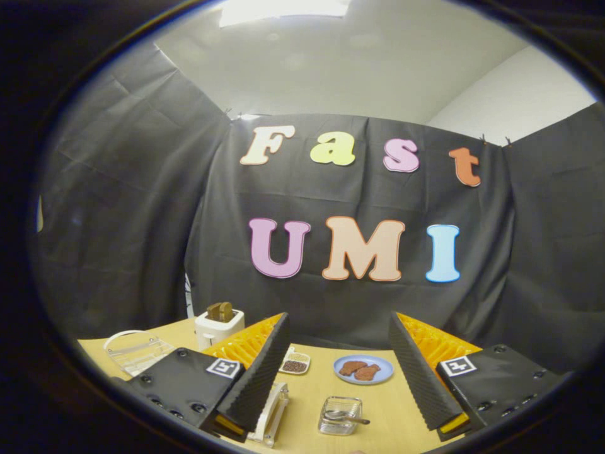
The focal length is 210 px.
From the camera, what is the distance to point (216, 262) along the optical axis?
96.5 centimetres

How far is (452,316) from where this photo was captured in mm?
622

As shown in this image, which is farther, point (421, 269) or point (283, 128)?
point (283, 128)

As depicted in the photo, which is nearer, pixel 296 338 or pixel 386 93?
pixel 296 338

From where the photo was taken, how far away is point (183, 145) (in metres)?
0.910

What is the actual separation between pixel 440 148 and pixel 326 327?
3.885 ft

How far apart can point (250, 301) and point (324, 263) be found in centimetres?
40.9

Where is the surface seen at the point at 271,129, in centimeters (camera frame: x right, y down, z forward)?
(-21.7, -67.0, 111.5)

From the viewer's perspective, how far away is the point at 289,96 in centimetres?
186.9

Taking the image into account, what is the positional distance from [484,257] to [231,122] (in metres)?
1.712

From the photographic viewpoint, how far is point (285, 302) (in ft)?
2.827

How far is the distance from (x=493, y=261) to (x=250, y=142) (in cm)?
149.4

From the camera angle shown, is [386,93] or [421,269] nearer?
[421,269]

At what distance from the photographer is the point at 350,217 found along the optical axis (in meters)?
0.879

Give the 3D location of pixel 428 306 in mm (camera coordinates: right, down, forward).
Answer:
(508, 381, 681)

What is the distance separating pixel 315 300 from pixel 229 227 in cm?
56.9

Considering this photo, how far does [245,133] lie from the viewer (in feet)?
3.770

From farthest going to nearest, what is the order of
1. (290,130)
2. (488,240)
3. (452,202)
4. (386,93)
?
1. (386,93)
2. (290,130)
3. (452,202)
4. (488,240)

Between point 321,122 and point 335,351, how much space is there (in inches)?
52.08

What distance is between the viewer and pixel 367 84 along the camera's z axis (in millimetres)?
1565

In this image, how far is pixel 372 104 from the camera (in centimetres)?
184.4

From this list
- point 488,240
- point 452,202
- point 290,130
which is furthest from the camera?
point 290,130

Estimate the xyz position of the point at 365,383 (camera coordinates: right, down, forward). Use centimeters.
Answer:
(14.8, 51.4, 40.1)
